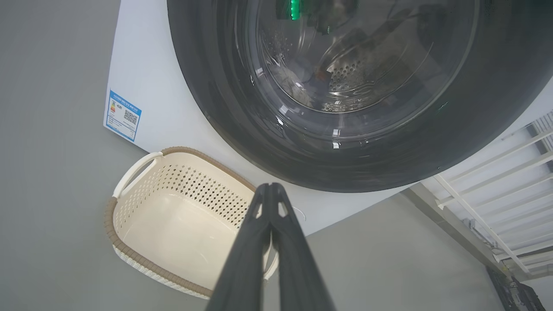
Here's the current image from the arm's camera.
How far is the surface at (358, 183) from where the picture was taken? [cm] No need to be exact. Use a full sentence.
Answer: From the lens, the surface at (358, 183) is about 37 cm away.
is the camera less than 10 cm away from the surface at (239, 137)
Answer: No.
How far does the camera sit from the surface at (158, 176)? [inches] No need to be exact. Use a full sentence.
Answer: The surface at (158, 176) appears at a camera distance of 17 in.
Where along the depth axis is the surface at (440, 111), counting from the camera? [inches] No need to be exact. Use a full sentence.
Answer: In this image, the depth of the surface at (440, 111) is roughly 11 in.
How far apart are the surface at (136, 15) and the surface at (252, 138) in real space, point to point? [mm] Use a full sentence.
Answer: The actual distance between the surface at (136, 15) and the surface at (252, 138) is close to 254 mm.
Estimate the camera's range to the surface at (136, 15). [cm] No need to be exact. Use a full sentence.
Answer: From the lens, the surface at (136, 15) is about 30 cm away.
